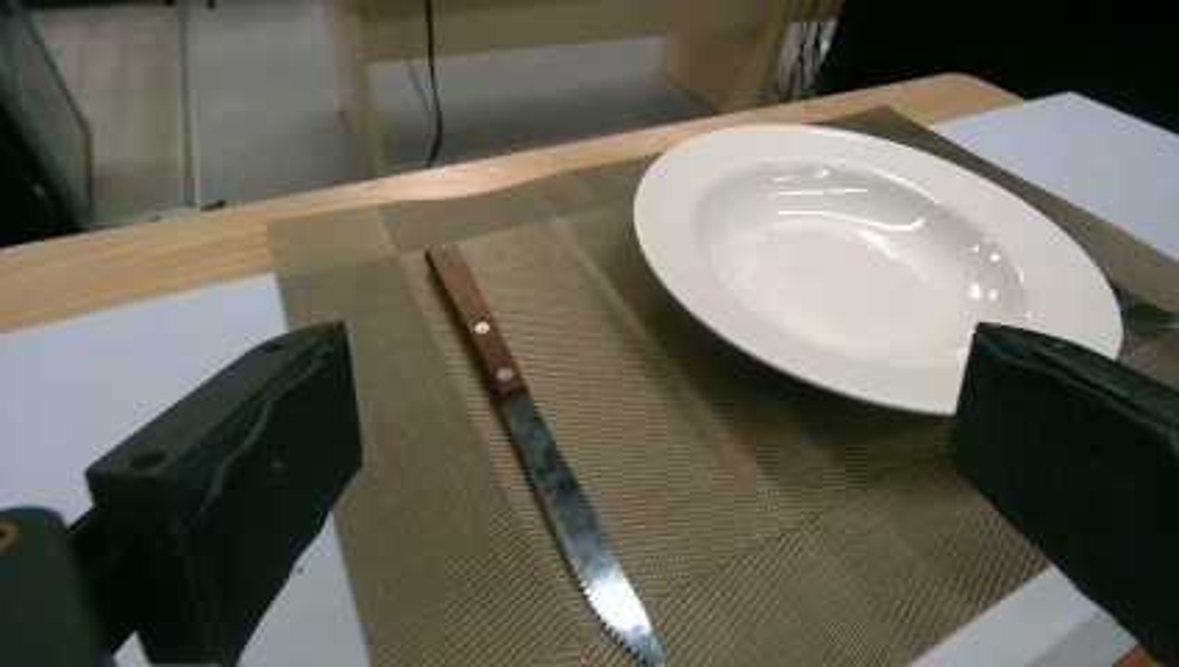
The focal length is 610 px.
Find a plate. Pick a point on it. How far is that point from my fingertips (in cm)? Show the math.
Where the fingertips would meet: at (643, 344), depth ~ 11.2 cm
Plate: at (871, 257), depth ~ 31.9 cm
Forward = object depth - fingertip depth = 31.9 - 11.2 = 20.7 cm
Right of the fingertips ~ 14.0 cm
Down from the fingertips ~ -4.3 cm
Distance = sqrt(forward**2 + right**2 + down**2) = sqrt(20.7**2 + 14.0**2 + (-4.3)**2) = 25.4 cm
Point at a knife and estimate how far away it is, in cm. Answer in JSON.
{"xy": [538, 451], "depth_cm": 22.3}
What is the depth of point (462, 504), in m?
0.209
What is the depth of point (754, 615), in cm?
18.9
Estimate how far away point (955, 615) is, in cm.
19.3
